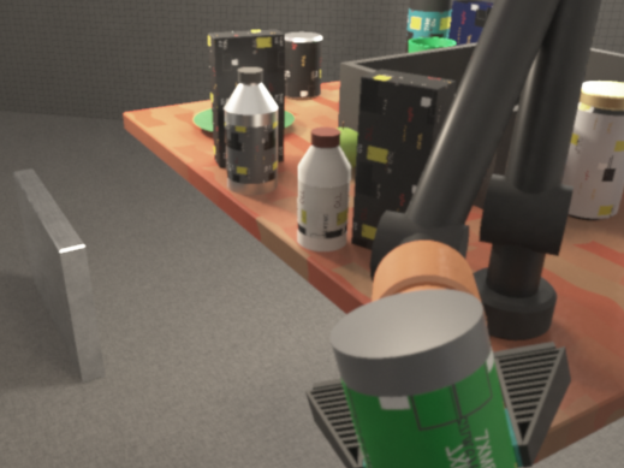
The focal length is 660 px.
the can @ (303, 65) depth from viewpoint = 120.5 centimeters
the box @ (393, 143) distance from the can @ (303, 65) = 60.3 centimeters
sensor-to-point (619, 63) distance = 104.1 centimeters
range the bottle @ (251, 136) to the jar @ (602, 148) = 39.5 centimeters
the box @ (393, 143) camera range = 64.9 centimeters
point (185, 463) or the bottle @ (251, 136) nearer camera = the bottle @ (251, 136)
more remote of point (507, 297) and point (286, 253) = point (286, 253)
